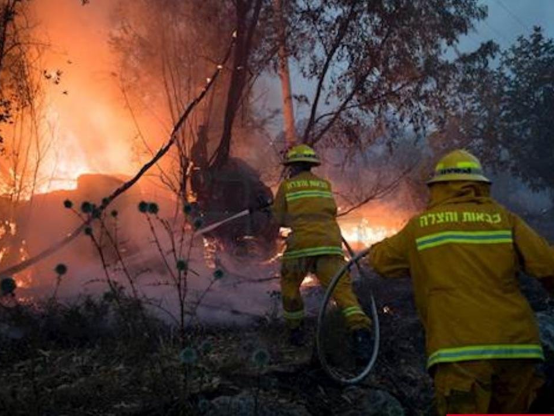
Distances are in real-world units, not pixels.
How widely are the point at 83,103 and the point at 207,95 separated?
17.5 feet

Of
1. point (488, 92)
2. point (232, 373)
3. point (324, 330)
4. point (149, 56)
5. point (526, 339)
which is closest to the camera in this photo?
point (526, 339)

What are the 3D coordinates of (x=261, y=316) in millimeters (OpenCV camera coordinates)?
(-194, 1361, 7778)

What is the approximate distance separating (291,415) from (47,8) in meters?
11.8

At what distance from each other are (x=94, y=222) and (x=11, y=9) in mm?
3712

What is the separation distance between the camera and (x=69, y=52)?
48.3 feet

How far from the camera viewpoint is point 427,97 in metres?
11.6

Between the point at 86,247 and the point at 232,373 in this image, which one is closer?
the point at 232,373

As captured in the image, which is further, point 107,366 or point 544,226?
point 544,226

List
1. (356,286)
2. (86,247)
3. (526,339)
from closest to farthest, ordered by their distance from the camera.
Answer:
(526,339)
(356,286)
(86,247)

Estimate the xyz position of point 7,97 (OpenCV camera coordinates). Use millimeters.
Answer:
(-4187, -1715, 9654)

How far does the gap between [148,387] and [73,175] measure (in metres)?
11.7

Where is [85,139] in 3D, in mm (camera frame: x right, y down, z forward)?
(-5144, -1832, 16658)

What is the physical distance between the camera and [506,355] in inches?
125

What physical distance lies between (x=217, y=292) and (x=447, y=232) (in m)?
5.97

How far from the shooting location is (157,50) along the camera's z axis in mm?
12305

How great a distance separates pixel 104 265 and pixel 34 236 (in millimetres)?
7139

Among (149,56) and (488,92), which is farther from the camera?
(488,92)

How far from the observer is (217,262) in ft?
34.3

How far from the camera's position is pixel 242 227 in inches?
441

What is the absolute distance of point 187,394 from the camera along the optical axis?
414 centimetres

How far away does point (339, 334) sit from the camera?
233 inches

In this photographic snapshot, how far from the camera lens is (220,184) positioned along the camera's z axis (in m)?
11.2
